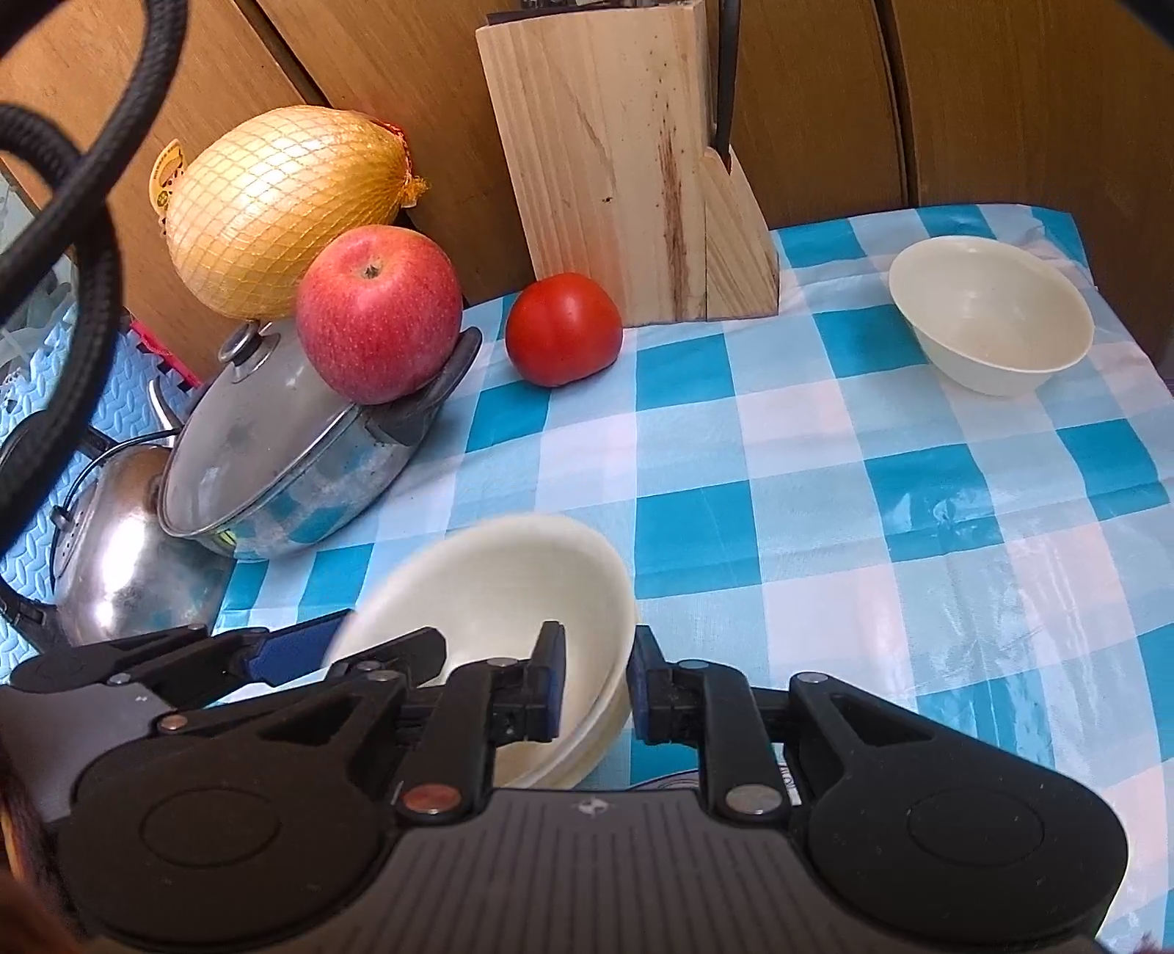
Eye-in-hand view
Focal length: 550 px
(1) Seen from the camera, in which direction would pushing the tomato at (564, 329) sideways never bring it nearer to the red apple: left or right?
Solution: right
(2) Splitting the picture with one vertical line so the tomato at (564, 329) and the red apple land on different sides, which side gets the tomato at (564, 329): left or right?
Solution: right
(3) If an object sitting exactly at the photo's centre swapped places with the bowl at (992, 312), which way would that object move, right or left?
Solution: right
